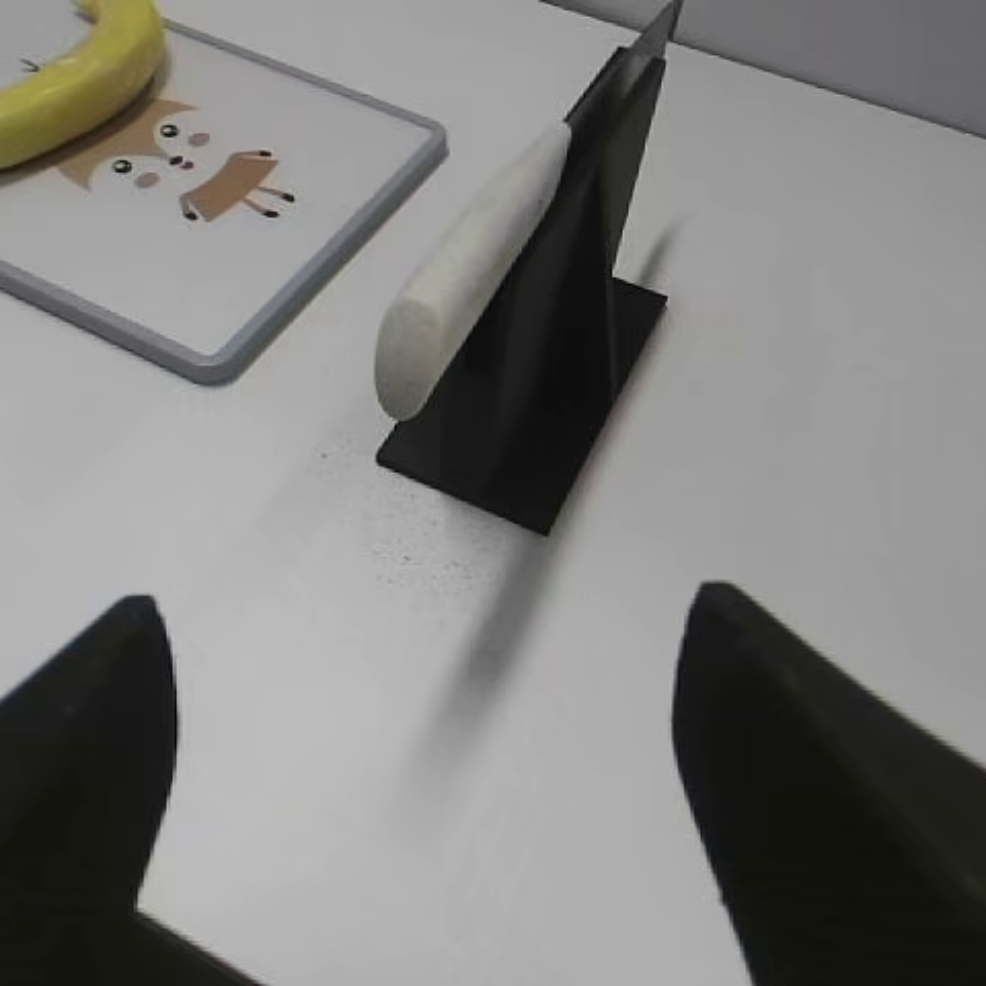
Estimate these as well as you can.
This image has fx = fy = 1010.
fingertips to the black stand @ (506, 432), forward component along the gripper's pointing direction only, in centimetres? 26.4 centimetres
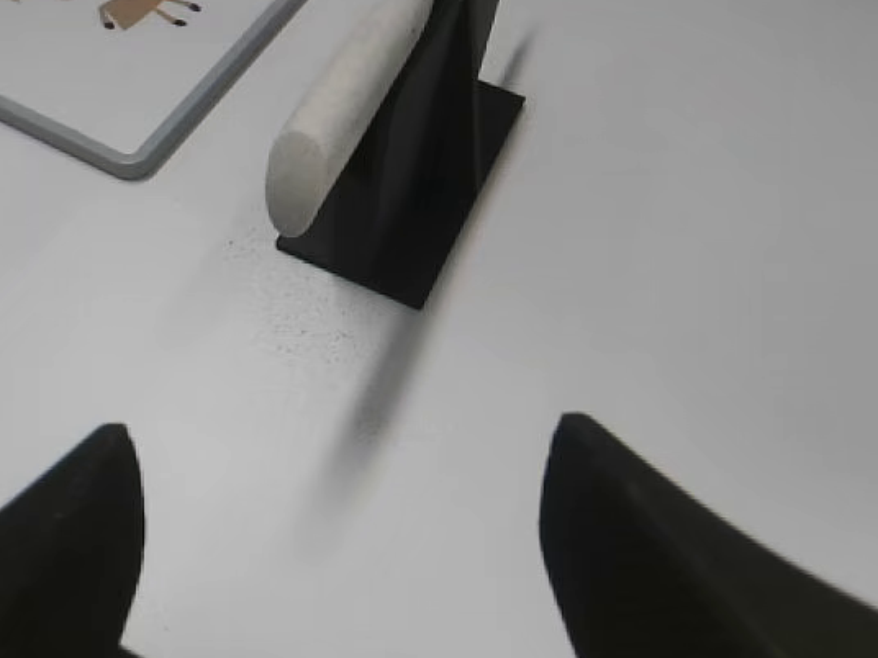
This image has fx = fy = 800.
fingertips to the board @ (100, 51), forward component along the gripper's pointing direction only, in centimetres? 36.8 centimetres
